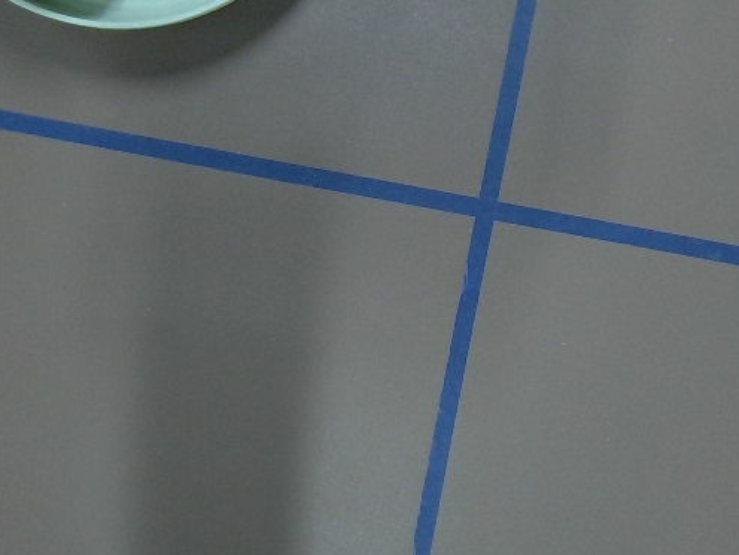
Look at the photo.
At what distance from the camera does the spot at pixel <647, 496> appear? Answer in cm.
approximately 36.4 centimetres
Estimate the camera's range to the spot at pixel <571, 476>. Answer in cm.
approximately 36.4 centimetres
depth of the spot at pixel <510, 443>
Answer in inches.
approximately 14.4 inches
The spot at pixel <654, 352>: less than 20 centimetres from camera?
nope
